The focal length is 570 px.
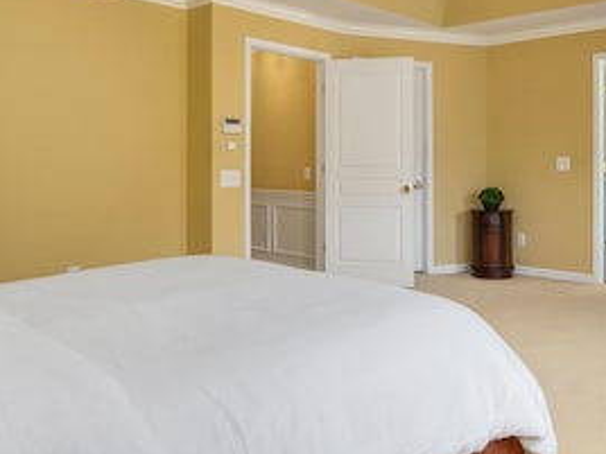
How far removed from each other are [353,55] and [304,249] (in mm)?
2187

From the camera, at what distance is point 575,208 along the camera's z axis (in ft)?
17.5

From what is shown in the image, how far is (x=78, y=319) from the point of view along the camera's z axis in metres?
1.78

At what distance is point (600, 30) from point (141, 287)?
4.82 metres

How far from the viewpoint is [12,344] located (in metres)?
1.34

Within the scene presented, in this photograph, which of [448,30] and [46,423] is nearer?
[46,423]

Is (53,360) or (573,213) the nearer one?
(53,360)

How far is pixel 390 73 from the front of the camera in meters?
5.17

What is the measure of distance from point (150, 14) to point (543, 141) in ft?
12.7

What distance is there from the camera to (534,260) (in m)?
5.75

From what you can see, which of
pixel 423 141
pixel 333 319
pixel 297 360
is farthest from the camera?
pixel 423 141

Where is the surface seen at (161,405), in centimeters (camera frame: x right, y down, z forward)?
(-25, 33, 122)

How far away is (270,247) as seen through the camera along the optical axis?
6.92 meters

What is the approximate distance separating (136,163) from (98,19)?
1102 mm

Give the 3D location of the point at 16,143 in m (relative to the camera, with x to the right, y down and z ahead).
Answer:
(-1.84, -0.59, 4.16)

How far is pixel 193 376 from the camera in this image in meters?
1.32

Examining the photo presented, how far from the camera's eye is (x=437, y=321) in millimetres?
1742

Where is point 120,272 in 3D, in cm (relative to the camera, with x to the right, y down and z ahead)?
(-71, 16, 254)

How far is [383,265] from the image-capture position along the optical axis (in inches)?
213

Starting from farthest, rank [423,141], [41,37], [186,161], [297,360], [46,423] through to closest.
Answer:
[423,141] > [186,161] > [41,37] > [297,360] > [46,423]

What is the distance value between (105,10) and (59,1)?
31 centimetres

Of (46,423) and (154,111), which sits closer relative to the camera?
(46,423)

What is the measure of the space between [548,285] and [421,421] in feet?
14.1
